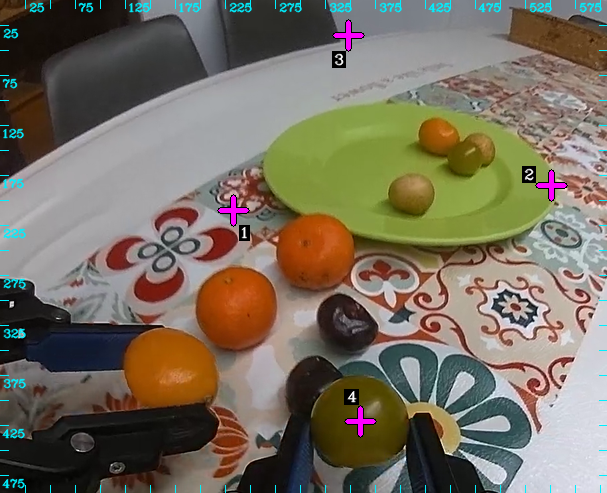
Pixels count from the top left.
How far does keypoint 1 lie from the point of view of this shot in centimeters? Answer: Looks like 29.1 cm.
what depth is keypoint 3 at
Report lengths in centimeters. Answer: Depth: 136.1 cm.
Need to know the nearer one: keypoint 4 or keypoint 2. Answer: Looks like keypoint 4.
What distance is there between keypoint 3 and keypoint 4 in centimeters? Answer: Somewhere around 151.2 cm.
